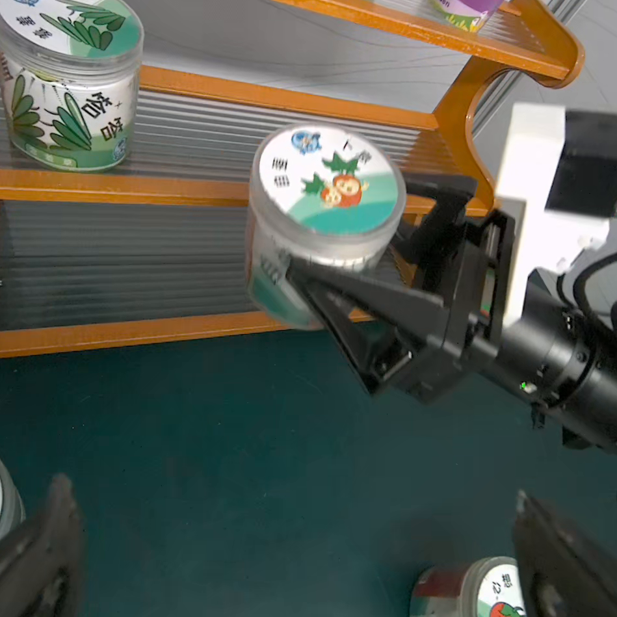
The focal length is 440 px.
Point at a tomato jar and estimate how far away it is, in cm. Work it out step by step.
Position in the image: (326, 183)
Opposite edges: (276, 318), (349, 132)
Size in pixels = √((349 − 276)² + (318 − 132)²) = 200 px
Physical size ≈ 10.7 cm
Depth = focal length × physical size / size in pixels = 440 × 10.7 / 200 = 23.5 cm
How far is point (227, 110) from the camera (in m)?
0.40
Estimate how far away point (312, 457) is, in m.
0.42
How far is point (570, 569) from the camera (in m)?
0.08
